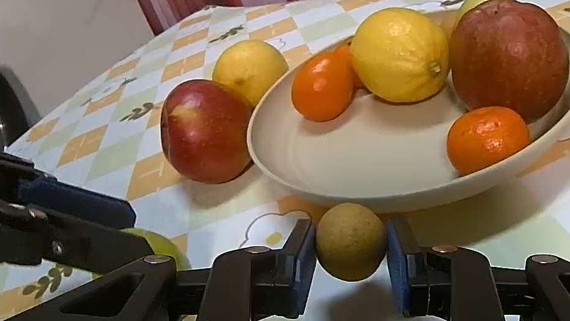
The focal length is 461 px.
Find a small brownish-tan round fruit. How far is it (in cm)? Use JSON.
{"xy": [350, 250], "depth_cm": 12.9}
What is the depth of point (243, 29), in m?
0.550
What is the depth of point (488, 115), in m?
0.192
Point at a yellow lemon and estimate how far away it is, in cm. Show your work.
Location: (400, 54)
Opposite edges: (396, 104), (401, 8)
Size in the image = √((401 − 396)² + (104 − 8)²) = 96 px
Real size ≈ 5.4 cm
Distance = focal length × real size ÷ size in the image = 461 × 5.4 ÷ 96 = 25.9 cm
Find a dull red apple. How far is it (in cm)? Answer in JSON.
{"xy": [507, 66], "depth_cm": 19.8}
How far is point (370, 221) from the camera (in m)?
0.134
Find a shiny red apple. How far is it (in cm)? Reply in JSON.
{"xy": [206, 131], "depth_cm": 24.9}
